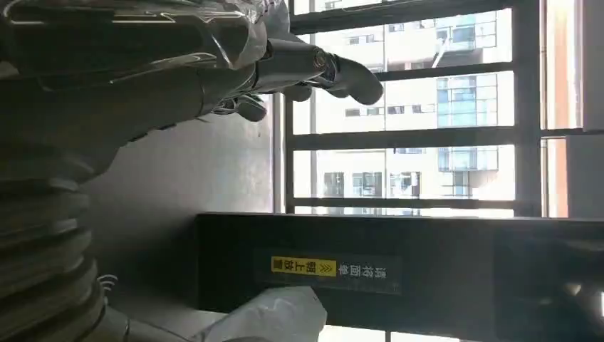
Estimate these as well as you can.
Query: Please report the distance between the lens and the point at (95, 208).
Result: 31.5cm, roughly.
